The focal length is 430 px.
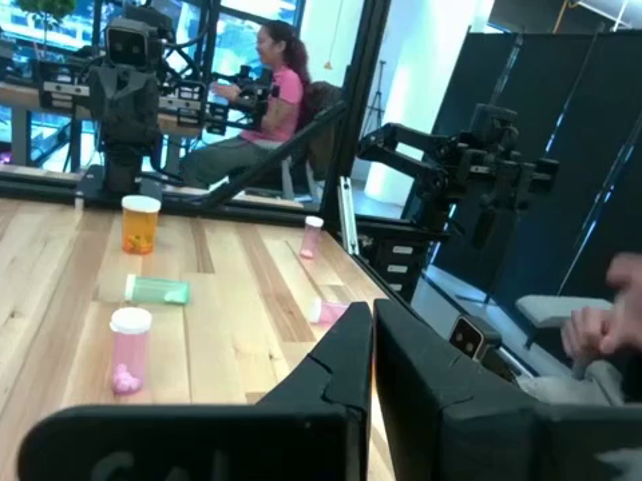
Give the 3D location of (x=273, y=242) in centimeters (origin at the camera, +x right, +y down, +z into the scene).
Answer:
(-7.7, 0.4, 71.2)

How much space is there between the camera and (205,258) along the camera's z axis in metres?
0.596

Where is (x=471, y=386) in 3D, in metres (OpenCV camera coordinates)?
(0.022, 0.021, 0.062)

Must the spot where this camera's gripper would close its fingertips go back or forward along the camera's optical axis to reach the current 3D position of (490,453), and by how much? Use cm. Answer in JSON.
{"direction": "back", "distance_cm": 6.6}

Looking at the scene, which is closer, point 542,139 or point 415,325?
point 415,325

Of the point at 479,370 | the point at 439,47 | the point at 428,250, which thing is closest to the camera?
the point at 479,370

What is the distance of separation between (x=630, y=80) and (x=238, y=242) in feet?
7.816

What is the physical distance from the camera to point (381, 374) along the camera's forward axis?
0.089 metres

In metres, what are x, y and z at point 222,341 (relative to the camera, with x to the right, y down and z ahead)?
(-0.095, 0.098, 0.421)

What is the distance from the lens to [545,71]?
8.640 ft

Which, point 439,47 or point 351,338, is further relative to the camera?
point 439,47

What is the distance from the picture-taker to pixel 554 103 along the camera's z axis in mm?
2553

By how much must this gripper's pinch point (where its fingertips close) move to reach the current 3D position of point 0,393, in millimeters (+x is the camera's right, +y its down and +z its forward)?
(-237, 87, 195)

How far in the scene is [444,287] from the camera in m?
3.129

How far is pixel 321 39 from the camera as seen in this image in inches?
168.18

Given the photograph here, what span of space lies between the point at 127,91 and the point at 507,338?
8.354ft

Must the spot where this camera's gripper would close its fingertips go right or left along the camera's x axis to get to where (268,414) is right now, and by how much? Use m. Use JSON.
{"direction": "left", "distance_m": 0.017}

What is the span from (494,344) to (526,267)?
245.6 cm

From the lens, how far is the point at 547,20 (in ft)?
11.944

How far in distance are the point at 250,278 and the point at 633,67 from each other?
2.469 meters

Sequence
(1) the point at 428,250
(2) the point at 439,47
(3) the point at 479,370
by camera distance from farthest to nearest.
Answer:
(2) the point at 439,47, (1) the point at 428,250, (3) the point at 479,370

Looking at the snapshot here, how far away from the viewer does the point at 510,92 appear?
286.4cm

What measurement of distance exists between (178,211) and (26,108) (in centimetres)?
141.5

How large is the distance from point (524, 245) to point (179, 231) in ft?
8.175

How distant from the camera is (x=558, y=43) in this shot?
2.568 metres

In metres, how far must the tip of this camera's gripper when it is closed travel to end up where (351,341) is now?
0.030
